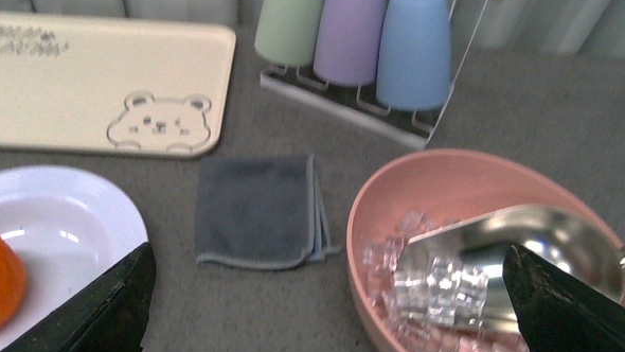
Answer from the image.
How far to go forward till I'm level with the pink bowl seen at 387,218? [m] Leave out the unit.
0.214
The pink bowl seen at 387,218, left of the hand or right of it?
right
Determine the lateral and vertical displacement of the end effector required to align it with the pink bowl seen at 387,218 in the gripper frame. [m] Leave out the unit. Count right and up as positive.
[0.078, -0.158]
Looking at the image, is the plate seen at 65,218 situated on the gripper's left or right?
left
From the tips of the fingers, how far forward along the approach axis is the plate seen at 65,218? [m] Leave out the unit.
0.229
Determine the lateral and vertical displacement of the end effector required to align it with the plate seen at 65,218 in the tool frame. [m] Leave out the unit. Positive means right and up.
[-0.212, -0.171]
